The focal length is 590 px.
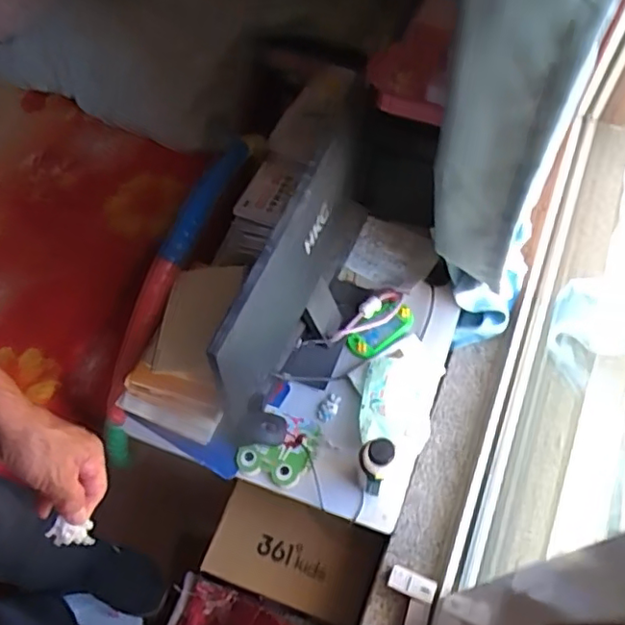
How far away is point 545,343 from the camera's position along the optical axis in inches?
44.19

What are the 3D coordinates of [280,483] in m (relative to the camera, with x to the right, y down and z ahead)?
(-0.054, 0.289, 0.998)

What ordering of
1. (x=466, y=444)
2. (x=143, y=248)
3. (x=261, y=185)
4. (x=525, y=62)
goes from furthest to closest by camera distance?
(x=143, y=248) → (x=261, y=185) → (x=466, y=444) → (x=525, y=62)

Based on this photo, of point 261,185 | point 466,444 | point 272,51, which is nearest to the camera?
point 466,444

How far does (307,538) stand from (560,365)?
1.902 feet

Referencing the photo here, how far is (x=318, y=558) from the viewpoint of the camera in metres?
1.10

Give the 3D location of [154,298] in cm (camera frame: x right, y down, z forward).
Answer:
(-28.4, -2.5, 106.0)

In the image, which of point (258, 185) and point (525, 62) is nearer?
point (525, 62)

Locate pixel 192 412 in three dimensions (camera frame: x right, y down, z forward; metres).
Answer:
(-0.201, 0.169, 0.990)

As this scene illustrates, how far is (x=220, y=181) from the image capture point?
1335mm

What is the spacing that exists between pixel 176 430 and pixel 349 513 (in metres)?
0.33

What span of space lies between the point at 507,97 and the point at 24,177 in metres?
1.57

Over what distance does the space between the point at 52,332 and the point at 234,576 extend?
0.79 meters

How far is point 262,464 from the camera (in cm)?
100.6

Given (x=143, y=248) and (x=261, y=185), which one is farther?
(x=143, y=248)

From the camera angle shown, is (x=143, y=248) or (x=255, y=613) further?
(x=143, y=248)

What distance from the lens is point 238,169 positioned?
1.32 m

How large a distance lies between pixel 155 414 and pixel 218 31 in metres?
1.32

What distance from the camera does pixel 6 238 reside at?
5.358ft

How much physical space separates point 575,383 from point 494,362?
0.15 metres

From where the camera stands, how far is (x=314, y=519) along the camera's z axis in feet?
3.74

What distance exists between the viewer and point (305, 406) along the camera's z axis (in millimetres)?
1079

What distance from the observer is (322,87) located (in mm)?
1704
